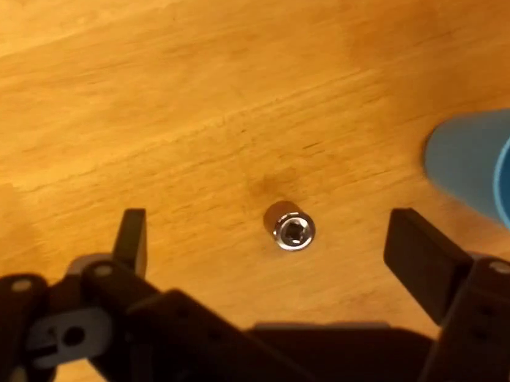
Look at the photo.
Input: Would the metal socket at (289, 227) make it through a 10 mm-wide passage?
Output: No
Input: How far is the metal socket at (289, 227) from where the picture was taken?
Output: The camera is 27.5 cm from the metal socket at (289, 227).
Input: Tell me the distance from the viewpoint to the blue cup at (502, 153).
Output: The camera is 22.1 cm from the blue cup at (502, 153).
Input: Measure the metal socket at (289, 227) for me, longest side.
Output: It's 3.5 cm long.
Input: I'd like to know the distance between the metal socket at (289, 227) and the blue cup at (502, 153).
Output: Approximately 11.5 cm.
